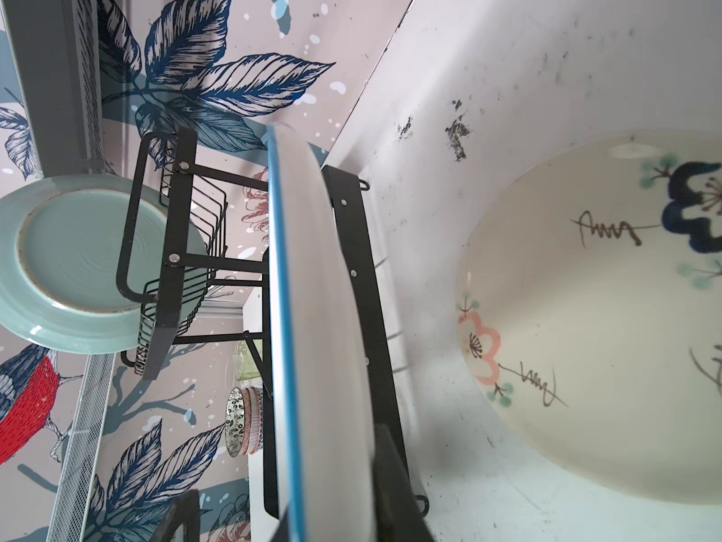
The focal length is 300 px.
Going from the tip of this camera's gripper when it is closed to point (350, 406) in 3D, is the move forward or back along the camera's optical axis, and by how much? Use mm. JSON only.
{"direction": "back", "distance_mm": 25}

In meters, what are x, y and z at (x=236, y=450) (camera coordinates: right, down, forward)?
(-0.244, 0.328, 0.589)

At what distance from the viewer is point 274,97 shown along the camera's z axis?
509 mm

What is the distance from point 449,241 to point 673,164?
0.168 metres

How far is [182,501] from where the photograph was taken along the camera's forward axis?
0.535 ft

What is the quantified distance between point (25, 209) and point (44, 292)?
83mm

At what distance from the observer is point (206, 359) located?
0.904 m

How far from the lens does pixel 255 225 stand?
743mm

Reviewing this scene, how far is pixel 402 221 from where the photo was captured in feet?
1.245

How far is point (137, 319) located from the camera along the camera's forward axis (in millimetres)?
306

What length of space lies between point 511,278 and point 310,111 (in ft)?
1.480

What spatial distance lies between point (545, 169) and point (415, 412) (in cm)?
25.0

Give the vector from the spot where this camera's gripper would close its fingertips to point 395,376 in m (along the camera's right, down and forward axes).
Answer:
(0.044, 0.068, 0.269)

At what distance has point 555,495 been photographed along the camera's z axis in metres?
0.219

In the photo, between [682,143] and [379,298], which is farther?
[379,298]

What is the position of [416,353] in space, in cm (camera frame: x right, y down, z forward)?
(6.1, 8.5, 33.9)

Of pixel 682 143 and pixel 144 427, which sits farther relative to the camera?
pixel 144 427

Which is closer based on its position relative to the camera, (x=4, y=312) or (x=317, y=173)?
(x=317, y=173)

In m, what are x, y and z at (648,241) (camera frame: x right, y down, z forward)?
(0.170, -0.016, 0.185)

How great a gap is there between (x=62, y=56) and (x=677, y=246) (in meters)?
0.493

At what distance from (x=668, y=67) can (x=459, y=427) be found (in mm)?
288

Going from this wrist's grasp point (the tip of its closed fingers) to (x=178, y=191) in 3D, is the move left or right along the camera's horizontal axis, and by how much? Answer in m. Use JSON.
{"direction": "left", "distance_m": 0.170}

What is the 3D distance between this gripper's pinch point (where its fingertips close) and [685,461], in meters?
0.185

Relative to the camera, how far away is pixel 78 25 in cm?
26.5

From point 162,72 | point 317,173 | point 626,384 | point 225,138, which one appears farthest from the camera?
point 225,138

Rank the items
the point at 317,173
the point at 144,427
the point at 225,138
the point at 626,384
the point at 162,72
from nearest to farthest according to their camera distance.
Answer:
the point at 317,173 → the point at 626,384 → the point at 162,72 → the point at 225,138 → the point at 144,427

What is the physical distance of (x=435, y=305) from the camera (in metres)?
0.325
